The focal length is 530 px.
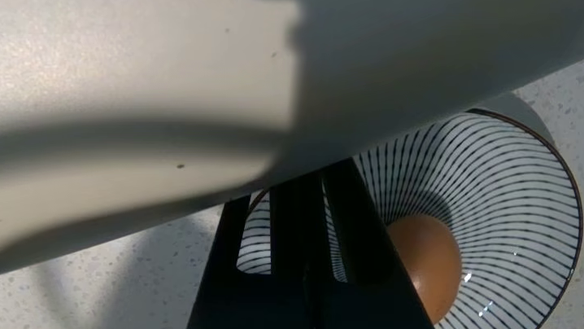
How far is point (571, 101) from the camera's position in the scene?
269 mm

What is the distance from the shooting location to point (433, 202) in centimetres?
26.5

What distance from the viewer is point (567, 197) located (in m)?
0.261

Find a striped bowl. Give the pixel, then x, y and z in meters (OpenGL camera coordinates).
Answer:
(518,209), at (0.112, -0.022, -0.275)

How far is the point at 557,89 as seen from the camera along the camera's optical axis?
0.264 meters

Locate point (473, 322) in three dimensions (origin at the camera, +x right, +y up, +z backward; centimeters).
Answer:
(9.7, -8.6, -29.9)

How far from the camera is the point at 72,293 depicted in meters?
0.255

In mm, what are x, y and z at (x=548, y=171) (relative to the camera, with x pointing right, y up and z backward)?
(117, -3, -254)

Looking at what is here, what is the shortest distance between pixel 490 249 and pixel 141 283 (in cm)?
18.1

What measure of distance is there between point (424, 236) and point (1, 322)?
21.0 cm

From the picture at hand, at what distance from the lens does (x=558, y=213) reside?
268 millimetres

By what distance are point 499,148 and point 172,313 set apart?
18.1 centimetres

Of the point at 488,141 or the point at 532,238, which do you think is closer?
the point at 488,141

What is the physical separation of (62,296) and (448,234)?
7.41 inches

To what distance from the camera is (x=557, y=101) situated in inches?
10.53

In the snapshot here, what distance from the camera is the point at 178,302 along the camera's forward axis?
27.2 cm
